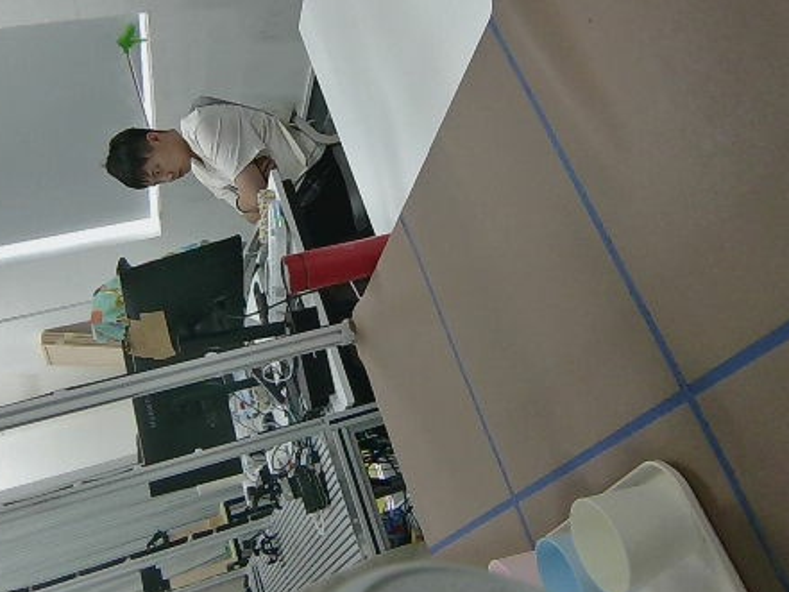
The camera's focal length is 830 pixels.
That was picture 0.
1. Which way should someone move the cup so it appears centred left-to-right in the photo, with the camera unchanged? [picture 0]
left
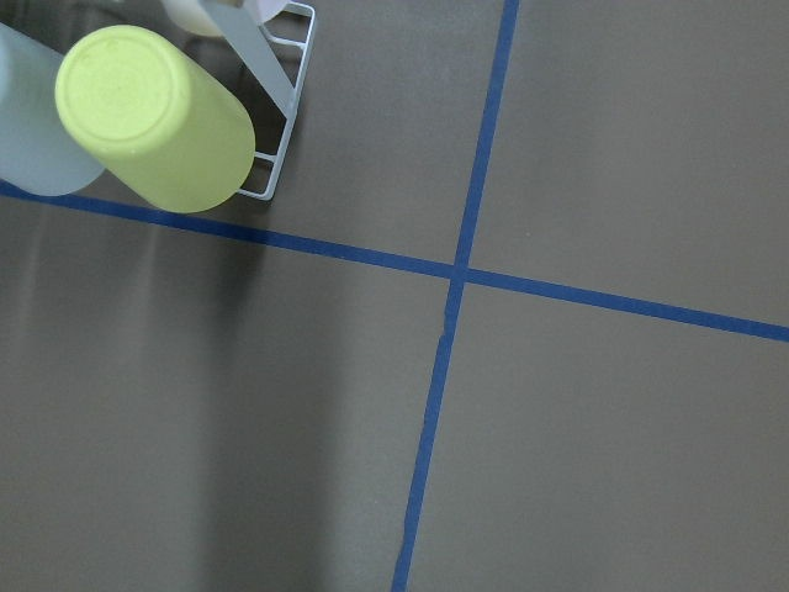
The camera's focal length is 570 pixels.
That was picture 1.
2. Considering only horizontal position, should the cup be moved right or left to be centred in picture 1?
right
